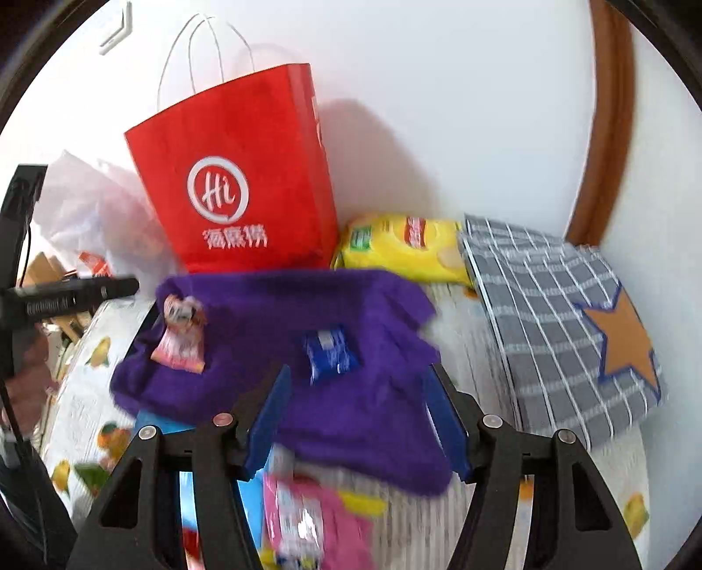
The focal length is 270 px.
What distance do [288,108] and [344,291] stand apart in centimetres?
21.3

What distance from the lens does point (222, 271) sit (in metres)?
0.342

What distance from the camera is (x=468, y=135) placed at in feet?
1.026

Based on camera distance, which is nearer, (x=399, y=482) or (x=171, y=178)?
(x=399, y=482)

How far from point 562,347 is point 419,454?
201mm

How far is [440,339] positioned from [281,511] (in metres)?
0.228

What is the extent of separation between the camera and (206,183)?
247 mm

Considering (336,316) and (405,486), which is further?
(336,316)

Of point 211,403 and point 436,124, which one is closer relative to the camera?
point 211,403

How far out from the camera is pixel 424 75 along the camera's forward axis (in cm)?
25.7

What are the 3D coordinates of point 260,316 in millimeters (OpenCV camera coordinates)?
(-120, 22, 323)

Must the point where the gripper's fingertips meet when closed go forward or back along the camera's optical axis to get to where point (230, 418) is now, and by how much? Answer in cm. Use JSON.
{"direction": "back", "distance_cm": 5.8}

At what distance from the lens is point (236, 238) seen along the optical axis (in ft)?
0.988

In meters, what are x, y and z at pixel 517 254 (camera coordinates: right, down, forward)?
(0.232, -0.064, 0.338)

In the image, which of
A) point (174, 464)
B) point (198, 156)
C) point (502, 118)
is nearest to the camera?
point (174, 464)

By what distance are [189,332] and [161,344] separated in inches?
2.18

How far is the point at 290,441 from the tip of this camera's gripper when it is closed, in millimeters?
111

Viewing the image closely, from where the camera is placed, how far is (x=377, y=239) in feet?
1.117

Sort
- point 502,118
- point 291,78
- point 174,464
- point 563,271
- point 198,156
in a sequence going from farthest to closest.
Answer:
point 563,271, point 502,118, point 198,156, point 291,78, point 174,464

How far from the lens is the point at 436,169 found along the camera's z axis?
0.354 meters

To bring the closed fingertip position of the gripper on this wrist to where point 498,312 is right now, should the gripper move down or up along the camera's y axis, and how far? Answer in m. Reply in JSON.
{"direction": "up", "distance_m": 0.022}

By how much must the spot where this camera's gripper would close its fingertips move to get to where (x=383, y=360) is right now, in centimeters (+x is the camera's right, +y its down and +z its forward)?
(2.2, 1.7, 10.1)

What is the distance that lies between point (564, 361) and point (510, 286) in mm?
107

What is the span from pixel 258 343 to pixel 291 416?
102 millimetres

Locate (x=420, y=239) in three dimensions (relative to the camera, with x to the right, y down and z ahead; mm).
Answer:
(85, -79, 345)

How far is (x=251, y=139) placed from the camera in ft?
0.694

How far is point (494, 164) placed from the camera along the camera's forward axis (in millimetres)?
338
